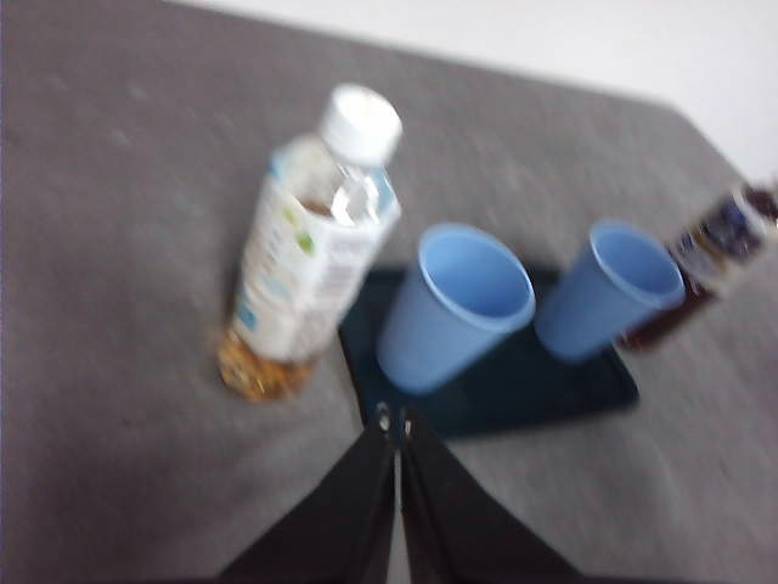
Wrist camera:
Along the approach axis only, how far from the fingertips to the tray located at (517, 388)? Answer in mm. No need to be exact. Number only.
295
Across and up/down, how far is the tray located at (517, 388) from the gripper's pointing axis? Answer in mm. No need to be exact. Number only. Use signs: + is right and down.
(+98, +164)
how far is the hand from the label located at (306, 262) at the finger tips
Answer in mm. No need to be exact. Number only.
153
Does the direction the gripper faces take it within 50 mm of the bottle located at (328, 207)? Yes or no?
Yes
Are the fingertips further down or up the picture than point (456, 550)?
Up
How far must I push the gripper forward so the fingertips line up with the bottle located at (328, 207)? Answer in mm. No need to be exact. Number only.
145
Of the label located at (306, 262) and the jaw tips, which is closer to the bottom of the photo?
The jaw tips
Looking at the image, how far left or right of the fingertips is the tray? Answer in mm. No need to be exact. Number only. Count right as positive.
+98
